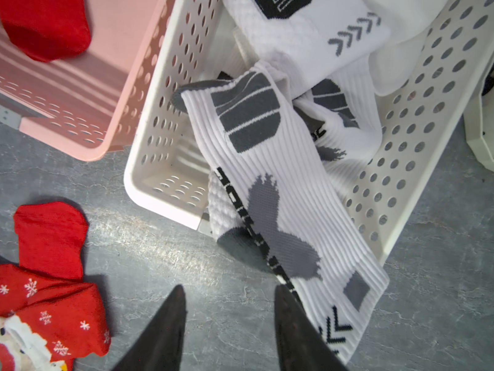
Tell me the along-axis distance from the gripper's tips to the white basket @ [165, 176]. About 122 millimeters.
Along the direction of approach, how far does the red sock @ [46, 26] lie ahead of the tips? About 186 millimeters.
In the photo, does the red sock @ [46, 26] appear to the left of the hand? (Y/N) Y.
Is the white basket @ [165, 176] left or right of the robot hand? Left.
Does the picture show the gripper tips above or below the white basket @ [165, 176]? Below.
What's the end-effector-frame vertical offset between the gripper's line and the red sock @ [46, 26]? Up 124 millimeters.
